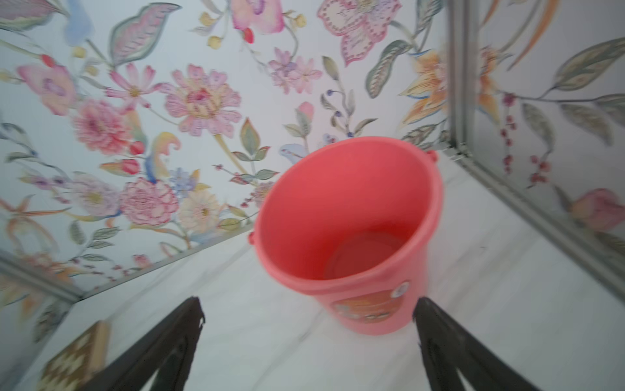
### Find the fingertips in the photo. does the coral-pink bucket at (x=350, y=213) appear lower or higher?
Higher

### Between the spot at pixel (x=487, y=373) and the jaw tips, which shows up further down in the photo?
The spot at pixel (x=487, y=373)

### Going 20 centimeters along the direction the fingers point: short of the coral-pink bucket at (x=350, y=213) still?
Yes

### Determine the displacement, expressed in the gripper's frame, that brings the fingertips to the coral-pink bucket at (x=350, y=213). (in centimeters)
7.5 centimeters right; 11.8 centimeters down; 25.8 centimeters forward

